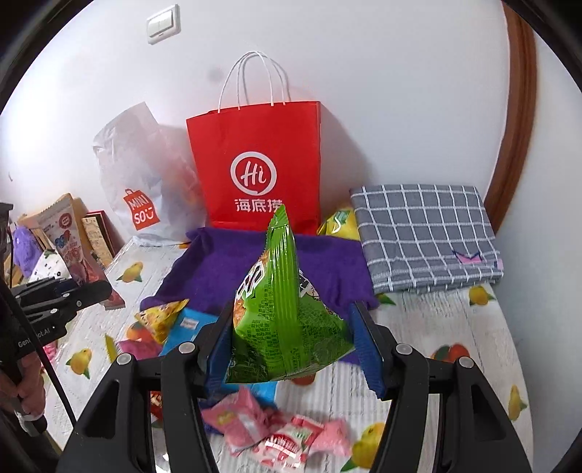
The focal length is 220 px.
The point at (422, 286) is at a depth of 33.0 centimeters.
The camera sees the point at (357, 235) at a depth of 41.0 centimeters.
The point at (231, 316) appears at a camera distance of 9.4 centimeters.
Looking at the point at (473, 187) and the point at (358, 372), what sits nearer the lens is the point at (358, 372).
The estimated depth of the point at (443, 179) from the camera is 42.6 centimeters.
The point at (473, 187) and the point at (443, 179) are 9.0 centimeters apart.
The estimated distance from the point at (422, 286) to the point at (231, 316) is 34.0 centimeters.
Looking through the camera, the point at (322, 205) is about 51.2 centimeters away.
